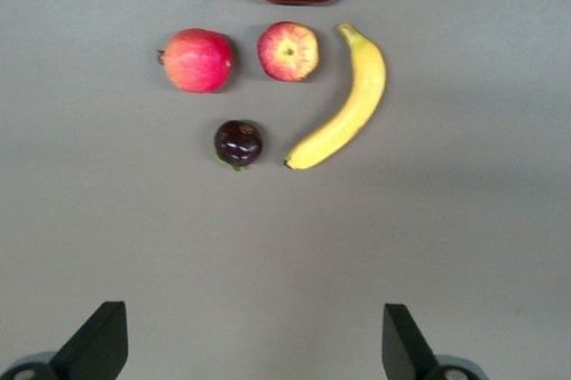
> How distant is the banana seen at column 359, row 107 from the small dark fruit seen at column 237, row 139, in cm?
15.3
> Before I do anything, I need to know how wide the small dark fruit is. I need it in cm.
5.8
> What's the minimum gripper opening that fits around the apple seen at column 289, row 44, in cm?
6.7
